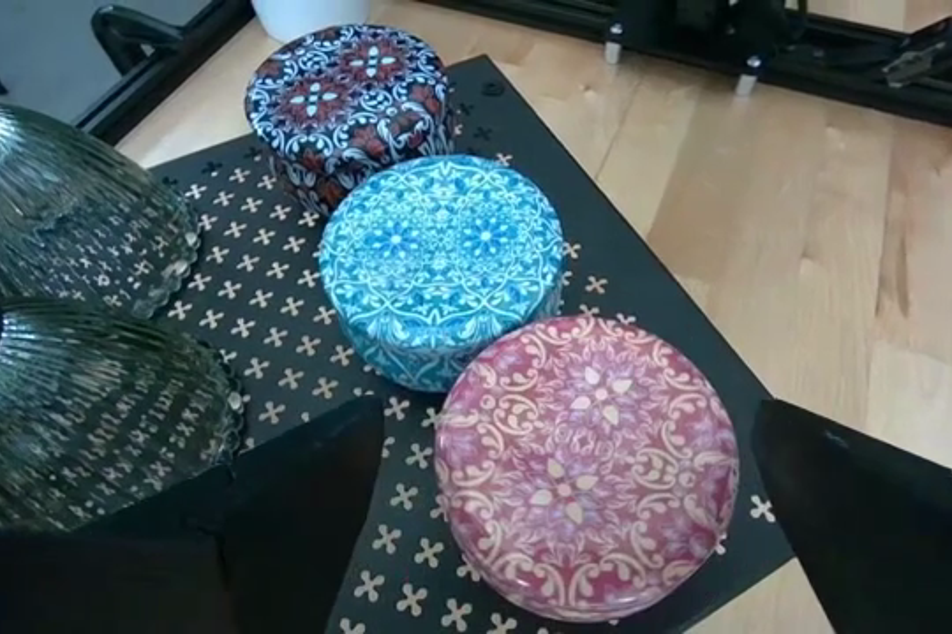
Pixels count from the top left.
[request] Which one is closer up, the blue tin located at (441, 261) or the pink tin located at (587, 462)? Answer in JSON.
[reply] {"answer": "pink tin"}
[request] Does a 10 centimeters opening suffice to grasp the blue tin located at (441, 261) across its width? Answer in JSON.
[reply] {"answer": true}
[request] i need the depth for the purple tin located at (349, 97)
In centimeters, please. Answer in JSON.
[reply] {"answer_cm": 16.8}
